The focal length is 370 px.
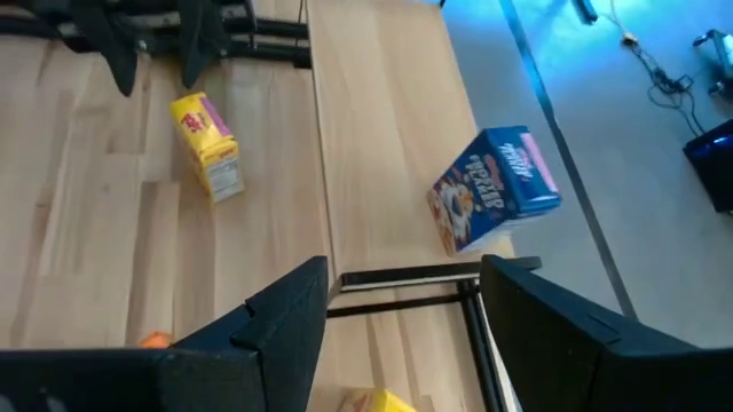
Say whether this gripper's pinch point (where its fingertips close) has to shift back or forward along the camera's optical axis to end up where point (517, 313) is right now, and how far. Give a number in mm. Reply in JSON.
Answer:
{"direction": "back", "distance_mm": 26}

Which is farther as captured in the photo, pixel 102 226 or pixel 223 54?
pixel 223 54

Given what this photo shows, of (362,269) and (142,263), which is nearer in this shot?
(362,269)

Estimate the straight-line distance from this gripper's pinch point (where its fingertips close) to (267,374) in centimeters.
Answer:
5.5

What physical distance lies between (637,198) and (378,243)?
86.91 inches

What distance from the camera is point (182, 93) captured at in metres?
0.54

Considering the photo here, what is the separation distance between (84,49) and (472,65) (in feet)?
6.75

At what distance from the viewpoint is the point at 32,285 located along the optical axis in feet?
1.28

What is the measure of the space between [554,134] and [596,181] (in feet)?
1.10

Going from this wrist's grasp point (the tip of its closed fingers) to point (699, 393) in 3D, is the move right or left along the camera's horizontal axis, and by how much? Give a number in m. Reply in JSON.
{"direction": "right", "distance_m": 0.026}

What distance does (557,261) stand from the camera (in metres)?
1.69

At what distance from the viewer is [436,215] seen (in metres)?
0.39

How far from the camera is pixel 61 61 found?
50.5 centimetres

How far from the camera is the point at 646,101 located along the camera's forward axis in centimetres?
246.2

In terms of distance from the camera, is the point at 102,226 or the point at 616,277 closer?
the point at 102,226

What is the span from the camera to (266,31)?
0.61 m

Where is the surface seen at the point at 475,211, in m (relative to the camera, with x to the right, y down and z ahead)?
(0.089, 0.004, 0.323)

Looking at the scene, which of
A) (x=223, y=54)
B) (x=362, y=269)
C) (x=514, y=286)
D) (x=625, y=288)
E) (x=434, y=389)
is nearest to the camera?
(x=514, y=286)

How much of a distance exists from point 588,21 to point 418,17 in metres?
2.86

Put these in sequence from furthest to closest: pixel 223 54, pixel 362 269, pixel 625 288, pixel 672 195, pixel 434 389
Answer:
pixel 672 195, pixel 625 288, pixel 223 54, pixel 434 389, pixel 362 269

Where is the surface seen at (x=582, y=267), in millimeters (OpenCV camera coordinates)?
(968, 282, 1717)

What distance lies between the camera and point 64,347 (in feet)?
1.24

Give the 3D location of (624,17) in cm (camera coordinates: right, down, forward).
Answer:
(196.0, -147.8, 287.7)

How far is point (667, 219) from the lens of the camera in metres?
2.02

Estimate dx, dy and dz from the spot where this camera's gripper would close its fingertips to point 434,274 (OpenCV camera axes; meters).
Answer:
(0.043, 0.041, 0.219)

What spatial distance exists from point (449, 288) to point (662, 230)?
6.706ft

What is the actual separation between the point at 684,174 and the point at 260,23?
2.63 m
